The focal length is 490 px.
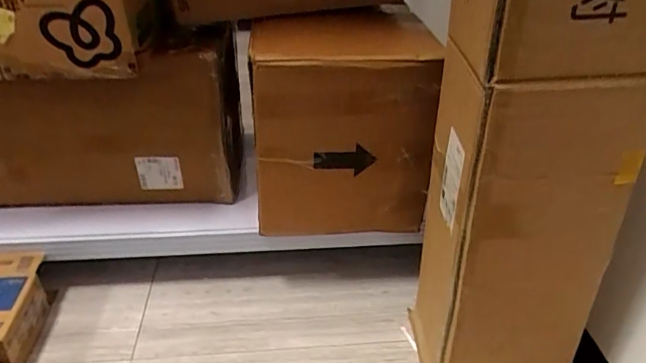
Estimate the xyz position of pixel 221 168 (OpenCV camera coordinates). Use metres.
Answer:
(-0.194, -0.024, 0.940)

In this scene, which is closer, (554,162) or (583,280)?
(554,162)

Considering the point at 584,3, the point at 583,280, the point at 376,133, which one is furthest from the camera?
the point at 376,133

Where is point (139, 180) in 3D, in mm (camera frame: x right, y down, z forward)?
(-354, -2, 953)

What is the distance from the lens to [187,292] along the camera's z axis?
978mm

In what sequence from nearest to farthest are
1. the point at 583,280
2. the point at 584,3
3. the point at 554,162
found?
the point at 584,3
the point at 554,162
the point at 583,280

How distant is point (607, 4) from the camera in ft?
1.491

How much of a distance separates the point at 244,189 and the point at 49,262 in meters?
0.457

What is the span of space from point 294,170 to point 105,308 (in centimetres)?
45.7

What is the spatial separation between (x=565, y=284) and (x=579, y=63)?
0.307 m

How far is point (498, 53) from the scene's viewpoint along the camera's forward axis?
1.544 feet

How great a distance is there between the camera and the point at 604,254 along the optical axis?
61.6 cm

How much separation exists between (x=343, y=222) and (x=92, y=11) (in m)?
0.517

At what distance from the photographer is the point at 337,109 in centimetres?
75.2

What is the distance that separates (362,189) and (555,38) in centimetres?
43.9

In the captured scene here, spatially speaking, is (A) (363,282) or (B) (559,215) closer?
(B) (559,215)

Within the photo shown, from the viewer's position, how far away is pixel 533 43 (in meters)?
0.460

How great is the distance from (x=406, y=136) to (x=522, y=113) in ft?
1.068

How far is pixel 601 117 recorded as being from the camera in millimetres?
513

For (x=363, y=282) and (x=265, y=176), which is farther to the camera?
(x=363, y=282)

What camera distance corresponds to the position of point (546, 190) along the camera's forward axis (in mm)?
562

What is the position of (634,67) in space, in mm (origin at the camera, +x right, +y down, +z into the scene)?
(315, -116, 488)

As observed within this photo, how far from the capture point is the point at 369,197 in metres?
0.862
